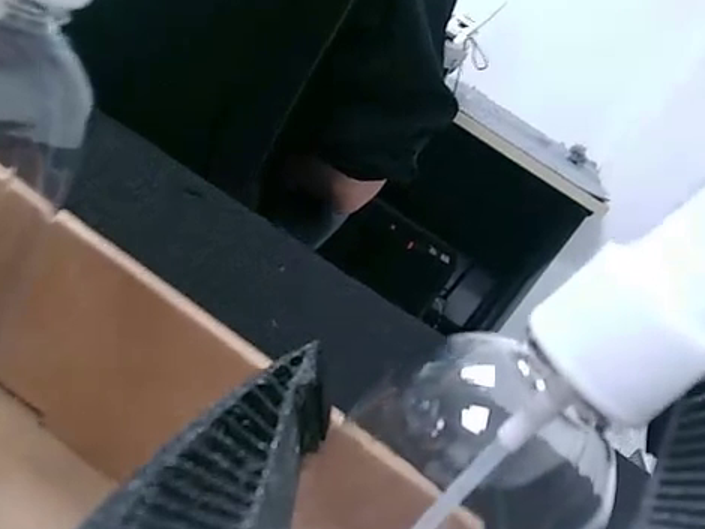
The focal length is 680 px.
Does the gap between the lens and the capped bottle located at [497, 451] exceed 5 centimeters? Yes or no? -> Yes
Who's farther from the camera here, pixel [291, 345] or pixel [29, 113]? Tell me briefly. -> Out of pixel [291, 345] and pixel [29, 113], the one further from the camera is pixel [291, 345].
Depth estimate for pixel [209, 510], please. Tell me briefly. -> From where the picture was taken, pixel [209, 510] is about 8.8 centimeters away.
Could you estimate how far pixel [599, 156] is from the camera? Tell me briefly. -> Looking through the camera, pixel [599, 156] is about 143.1 centimeters away.
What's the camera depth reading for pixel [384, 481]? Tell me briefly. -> The range from the camera to pixel [384, 481] is 10.3 centimeters.
